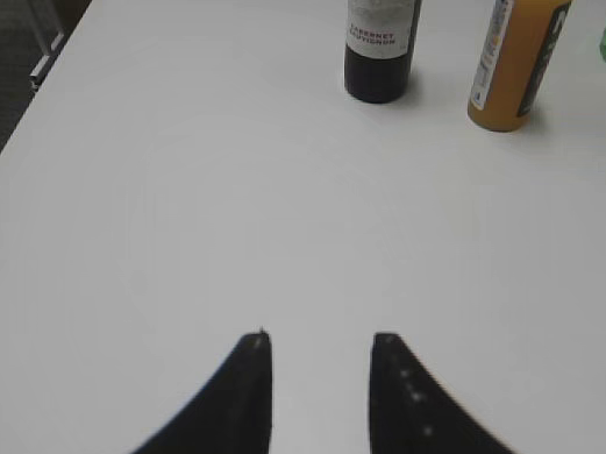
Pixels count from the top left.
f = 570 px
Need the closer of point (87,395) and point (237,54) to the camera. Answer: In this photo, of point (87,395) and point (237,54), the one closer to the camera is point (87,395).
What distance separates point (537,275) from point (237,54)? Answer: The 3D distance between point (537,275) and point (237,54) comes to 13.6 in.
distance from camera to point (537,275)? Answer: The camera is separated from point (537,275) by 14.8 in.
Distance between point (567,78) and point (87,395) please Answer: The distance of point (567,78) from point (87,395) is about 18.1 in.
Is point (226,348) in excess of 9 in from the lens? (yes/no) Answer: Yes
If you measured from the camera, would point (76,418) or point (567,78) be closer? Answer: Between point (76,418) and point (567,78), the lens is nearest to point (76,418).
